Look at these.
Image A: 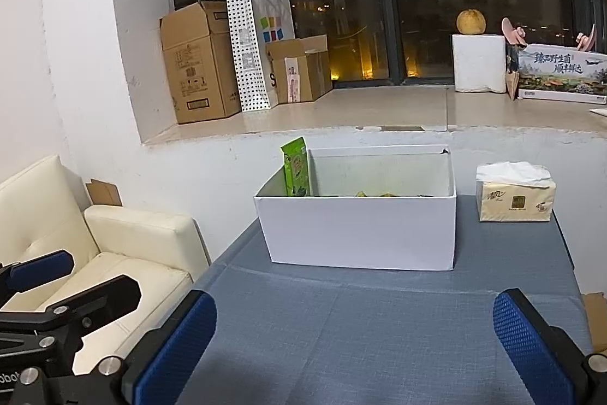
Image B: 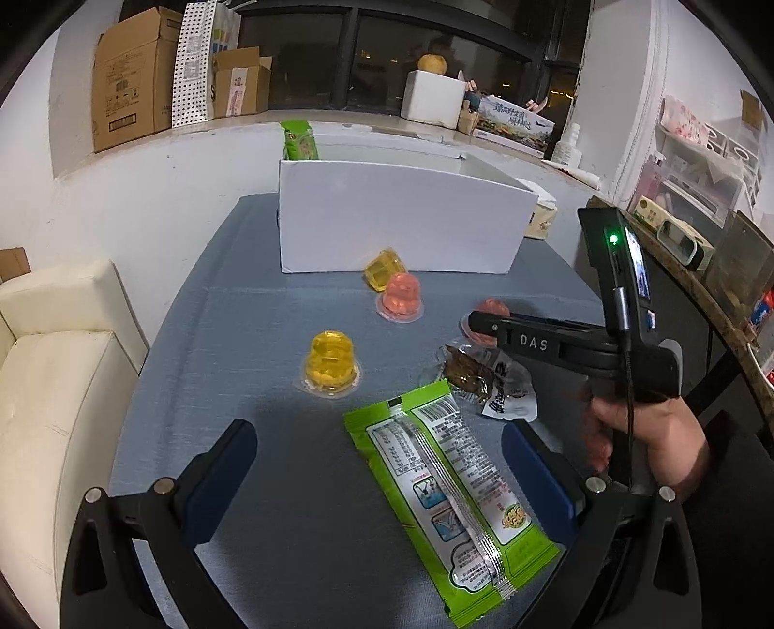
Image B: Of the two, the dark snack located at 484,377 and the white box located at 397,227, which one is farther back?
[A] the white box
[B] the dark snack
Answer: A
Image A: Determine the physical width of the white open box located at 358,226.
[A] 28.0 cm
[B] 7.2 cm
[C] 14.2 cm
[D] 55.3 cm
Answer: A
